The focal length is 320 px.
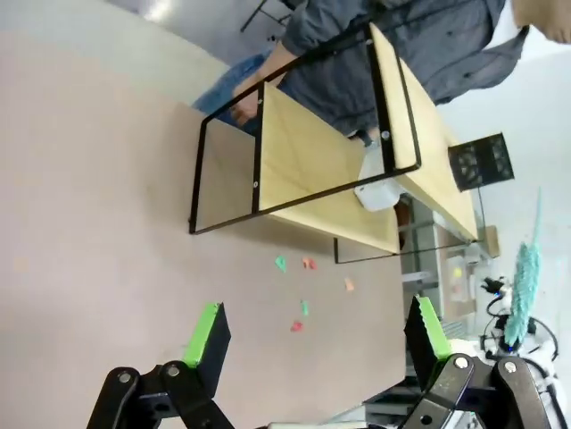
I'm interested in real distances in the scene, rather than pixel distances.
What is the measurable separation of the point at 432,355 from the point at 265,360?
510 mm

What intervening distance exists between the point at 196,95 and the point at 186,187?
1.32 meters

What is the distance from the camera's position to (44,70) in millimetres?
338

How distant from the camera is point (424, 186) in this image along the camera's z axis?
0.32m

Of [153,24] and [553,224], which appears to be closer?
[153,24]

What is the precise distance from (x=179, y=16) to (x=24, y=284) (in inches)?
73.96

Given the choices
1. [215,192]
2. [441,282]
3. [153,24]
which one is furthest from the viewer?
[441,282]

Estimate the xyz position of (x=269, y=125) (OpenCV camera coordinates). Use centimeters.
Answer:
(-2.4, -12.9, 43.6)

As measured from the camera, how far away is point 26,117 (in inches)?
12.51

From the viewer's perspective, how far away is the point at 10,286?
0.914ft

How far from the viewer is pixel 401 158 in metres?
0.27

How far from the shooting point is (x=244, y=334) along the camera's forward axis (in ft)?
1.75

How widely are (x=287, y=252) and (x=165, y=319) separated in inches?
11.67

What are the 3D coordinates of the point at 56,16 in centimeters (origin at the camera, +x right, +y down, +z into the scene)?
(-107.7, -94.3, 101.1)

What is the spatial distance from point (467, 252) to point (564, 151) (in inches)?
62.18

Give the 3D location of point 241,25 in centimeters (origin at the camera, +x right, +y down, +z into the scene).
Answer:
(-32.9, -137.7, 201.2)

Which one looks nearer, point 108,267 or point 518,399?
point 518,399

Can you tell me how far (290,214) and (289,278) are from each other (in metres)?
0.25

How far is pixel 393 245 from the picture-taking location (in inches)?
26.26

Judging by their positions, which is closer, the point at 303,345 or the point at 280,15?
the point at 303,345

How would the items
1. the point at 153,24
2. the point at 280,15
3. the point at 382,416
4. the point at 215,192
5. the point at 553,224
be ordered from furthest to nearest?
the point at 553,224, the point at 280,15, the point at 382,416, the point at 153,24, the point at 215,192

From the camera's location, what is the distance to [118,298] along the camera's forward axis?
0.39m

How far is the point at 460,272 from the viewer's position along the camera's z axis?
2045mm
